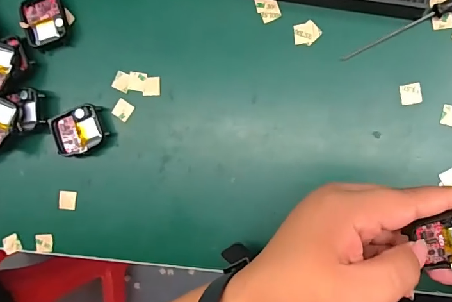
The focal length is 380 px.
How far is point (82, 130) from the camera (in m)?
0.320
